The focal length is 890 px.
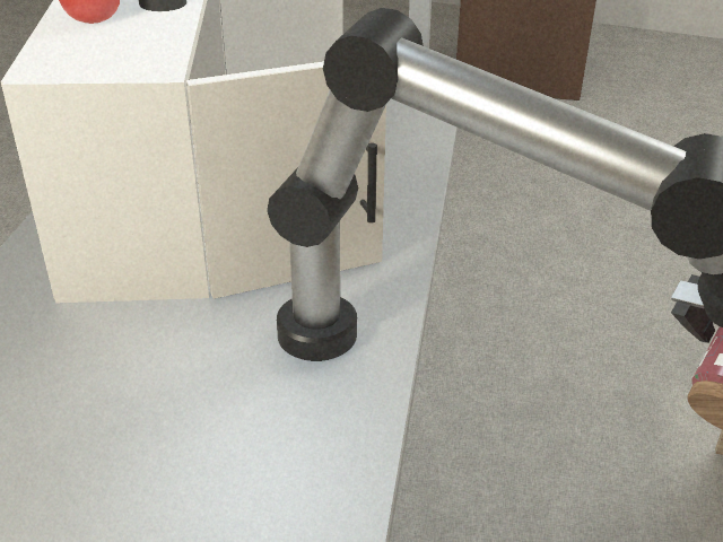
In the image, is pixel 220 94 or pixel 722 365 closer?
pixel 722 365

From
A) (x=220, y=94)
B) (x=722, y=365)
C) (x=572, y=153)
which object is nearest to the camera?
(x=572, y=153)

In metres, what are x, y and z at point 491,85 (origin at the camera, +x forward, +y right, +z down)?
(0.758, 0.112, -0.160)

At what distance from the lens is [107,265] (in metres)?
1.083

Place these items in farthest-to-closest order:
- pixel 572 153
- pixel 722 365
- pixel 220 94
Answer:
pixel 220 94, pixel 722 365, pixel 572 153

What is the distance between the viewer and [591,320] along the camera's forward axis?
2.065 metres

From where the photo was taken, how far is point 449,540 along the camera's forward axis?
61.46 inches

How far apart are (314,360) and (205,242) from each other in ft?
0.662

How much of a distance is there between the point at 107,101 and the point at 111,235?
0.173m

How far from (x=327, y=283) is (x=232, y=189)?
0.165 meters

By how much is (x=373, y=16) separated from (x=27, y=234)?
652mm

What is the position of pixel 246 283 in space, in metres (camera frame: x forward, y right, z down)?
(1.122, -0.144, 0.016)

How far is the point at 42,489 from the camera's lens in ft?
2.864

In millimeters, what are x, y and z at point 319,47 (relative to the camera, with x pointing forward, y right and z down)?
(1526, -73, -383)

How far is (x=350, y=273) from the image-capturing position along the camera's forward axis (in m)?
1.166

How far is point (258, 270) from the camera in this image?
1116mm

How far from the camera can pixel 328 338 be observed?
1.007 meters

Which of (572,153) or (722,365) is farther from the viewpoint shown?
(722,365)

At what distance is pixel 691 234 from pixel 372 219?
0.479 m

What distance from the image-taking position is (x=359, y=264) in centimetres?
117.3

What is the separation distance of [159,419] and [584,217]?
172.6cm

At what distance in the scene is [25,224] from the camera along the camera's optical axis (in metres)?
1.255
